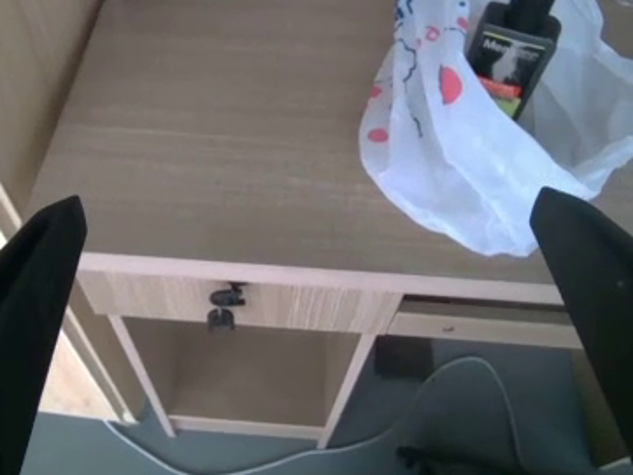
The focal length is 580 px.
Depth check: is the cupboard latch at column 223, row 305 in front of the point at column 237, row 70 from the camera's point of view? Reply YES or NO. YES
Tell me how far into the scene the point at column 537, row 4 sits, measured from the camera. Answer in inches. 18.0 in
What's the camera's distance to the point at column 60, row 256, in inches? 4.3 in
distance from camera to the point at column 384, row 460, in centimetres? 105.8 cm
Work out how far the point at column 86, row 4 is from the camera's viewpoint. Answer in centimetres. 56.9 cm
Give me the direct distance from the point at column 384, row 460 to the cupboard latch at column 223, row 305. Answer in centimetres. 69.7 cm
